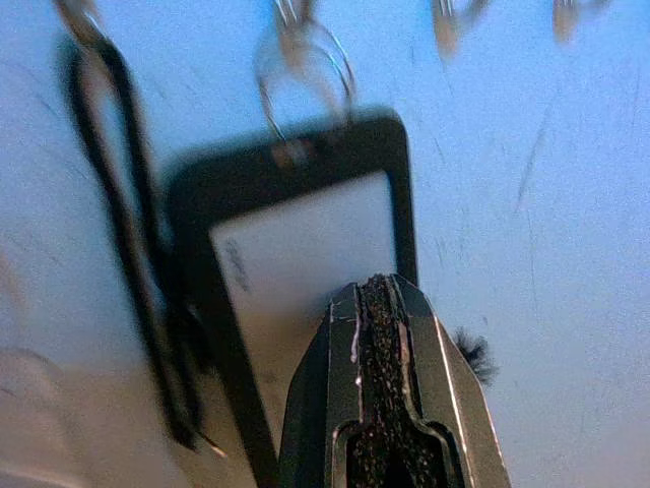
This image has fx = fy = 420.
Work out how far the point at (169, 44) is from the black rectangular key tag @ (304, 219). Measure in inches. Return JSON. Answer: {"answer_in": 1.9}
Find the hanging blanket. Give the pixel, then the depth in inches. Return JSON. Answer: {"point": null, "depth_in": null}
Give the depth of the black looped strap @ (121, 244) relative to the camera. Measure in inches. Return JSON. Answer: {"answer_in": 3.6}
